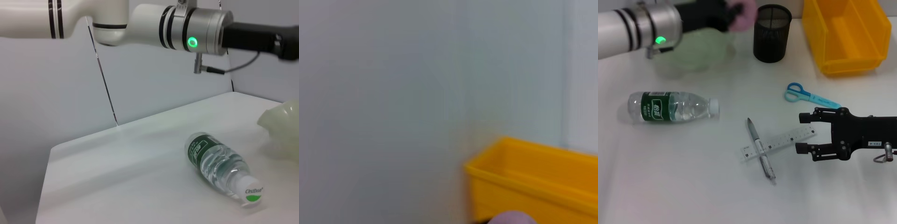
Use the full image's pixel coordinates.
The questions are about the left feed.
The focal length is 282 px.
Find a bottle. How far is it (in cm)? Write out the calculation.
Pixel: (219, 165)
Edges: (210, 184), (239, 155)
Span in the image = sqrt((239 - 210)**2 + (184 - 155)**2) = 41 px
Real span ~ 6.1 cm
Distance = focal length * real span / span in the image = 282 * 6.1 / 41 = 42.0 cm
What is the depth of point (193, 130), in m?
0.675
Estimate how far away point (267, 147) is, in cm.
51.1
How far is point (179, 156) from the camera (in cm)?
56.0
